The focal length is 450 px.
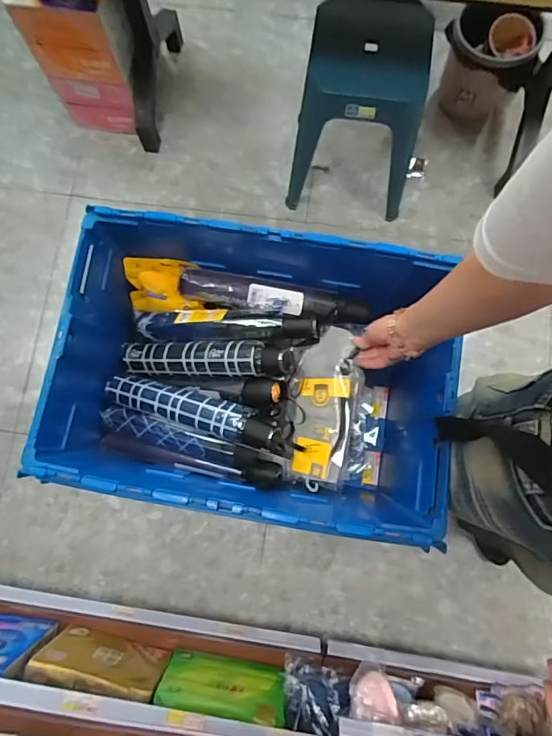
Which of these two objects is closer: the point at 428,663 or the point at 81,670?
the point at 81,670

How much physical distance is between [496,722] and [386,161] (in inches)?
63.31

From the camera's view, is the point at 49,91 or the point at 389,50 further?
the point at 49,91

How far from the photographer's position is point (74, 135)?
4.804 ft

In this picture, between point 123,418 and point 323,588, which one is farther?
point 323,588

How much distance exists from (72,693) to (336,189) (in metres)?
1.47

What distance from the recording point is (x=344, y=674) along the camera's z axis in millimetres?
1075

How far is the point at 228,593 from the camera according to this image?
1289 mm

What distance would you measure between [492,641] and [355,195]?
1.39m

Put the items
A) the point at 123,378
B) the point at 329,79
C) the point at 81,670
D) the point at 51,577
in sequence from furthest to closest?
1. the point at 51,577
2. the point at 329,79
3. the point at 81,670
4. the point at 123,378

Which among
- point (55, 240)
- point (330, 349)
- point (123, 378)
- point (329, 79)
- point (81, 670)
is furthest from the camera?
point (55, 240)

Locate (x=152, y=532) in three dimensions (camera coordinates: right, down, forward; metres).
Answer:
(-0.359, 0.478, 1.319)

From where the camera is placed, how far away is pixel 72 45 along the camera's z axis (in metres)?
1.14

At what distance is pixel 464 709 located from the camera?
3.409ft

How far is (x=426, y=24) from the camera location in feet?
3.60

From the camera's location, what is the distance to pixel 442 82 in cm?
142.4

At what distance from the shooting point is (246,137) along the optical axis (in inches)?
59.67

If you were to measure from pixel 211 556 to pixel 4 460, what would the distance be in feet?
2.18

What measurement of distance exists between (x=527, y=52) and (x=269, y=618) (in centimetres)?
175.4

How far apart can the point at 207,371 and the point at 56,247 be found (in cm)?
97.8

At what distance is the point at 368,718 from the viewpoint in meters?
0.91

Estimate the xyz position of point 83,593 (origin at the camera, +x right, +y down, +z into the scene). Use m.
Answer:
(-0.540, 0.632, 1.272)

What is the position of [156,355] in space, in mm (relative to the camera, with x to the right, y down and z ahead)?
(-210, -22, 799)
